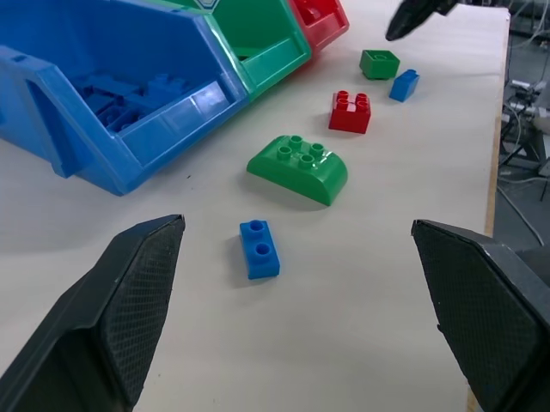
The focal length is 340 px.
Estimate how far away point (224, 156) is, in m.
0.264
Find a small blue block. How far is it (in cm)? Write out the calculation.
Pixel: (260, 252)
Endpoints: (244, 252), (274, 246)
Size in the image = sqrt((274 - 244)^2 + (252 - 246)^2) = 31 px
True size: about 1.6 cm
Distance = focal length * true size / size in the image = 340 * 1.6 / 31 = 17.5 cm
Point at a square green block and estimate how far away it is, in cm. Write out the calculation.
Pixel: (379, 64)
Endpoints: (360, 64), (399, 64)
Size in the image = 399 - 360 = 39 px
True size: about 4.2 cm
Distance = focal length * true size / size in the image = 340 * 4.2 / 39 = 36.6 cm
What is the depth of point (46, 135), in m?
0.191
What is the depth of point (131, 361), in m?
0.066
